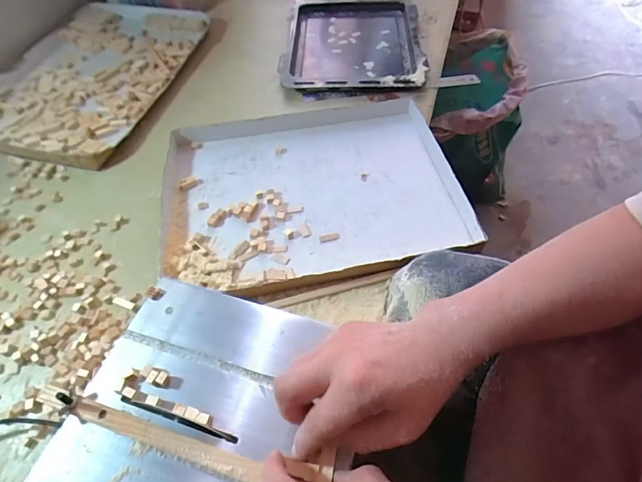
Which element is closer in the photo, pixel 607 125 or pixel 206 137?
pixel 206 137

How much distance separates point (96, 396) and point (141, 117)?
1.701 ft

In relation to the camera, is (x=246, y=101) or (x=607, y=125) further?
(x=607, y=125)

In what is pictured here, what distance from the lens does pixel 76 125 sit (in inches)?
26.83

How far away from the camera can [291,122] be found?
65.4 centimetres

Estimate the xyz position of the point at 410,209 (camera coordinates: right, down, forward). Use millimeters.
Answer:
(124, -44, 556)

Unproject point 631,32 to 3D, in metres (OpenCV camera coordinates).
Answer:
(1.632, -1.098, 2.101)

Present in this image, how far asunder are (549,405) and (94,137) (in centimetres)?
71.2

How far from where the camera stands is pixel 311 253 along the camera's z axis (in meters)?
0.52

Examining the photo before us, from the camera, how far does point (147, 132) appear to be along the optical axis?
0.69 m

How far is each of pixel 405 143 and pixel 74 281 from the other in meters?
0.51

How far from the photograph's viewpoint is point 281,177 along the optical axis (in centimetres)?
59.9

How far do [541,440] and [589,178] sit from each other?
1437 mm

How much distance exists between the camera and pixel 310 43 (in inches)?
31.91

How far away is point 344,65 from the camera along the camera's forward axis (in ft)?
2.48

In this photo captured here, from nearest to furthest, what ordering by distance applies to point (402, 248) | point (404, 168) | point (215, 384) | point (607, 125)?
point (215, 384), point (402, 248), point (404, 168), point (607, 125)

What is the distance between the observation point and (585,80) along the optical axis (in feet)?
6.10

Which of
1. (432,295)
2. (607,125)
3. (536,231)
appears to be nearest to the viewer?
(432,295)

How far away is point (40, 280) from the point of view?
0.50 metres

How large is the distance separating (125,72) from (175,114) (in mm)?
159

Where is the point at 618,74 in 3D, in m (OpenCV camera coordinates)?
(1.408, -0.788, 1.889)

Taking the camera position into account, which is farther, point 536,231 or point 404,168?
point 536,231

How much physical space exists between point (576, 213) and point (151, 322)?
4.666 ft
